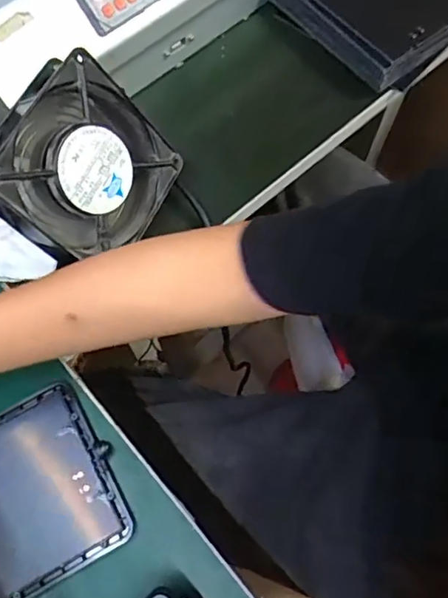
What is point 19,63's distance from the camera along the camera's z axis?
1.240 feet

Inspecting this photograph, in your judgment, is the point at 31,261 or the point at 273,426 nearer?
the point at 31,261

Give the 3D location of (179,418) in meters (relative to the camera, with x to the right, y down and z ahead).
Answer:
(-0.043, 0.113, 0.528)

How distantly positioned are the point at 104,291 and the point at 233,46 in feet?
1.018

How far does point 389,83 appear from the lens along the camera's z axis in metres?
0.467

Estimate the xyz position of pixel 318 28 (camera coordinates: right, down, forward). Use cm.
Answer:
(8.4, -24.1, 48.4)

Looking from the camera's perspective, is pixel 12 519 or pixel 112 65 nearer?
pixel 12 519

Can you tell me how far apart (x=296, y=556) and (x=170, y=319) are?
0.837ft

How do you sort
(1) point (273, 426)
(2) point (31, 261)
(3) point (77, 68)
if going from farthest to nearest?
(1) point (273, 426) > (2) point (31, 261) > (3) point (77, 68)

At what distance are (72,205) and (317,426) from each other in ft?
0.971

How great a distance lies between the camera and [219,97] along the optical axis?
0.490 m

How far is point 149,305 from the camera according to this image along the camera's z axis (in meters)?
0.330

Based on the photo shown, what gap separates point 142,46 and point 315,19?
0.535 feet

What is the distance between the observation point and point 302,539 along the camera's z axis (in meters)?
0.466

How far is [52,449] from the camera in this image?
393mm

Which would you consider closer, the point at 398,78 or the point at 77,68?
the point at 77,68

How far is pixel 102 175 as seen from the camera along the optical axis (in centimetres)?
38.0

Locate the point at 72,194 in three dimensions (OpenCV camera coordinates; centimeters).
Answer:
(-10.3, -7.0, 36.4)

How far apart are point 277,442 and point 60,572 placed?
21.9 centimetres

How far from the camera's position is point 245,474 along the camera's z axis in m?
0.495

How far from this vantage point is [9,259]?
1.364ft

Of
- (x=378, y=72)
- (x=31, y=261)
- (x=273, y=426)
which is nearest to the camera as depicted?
(x=31, y=261)

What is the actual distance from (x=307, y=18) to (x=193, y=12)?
0.108 metres
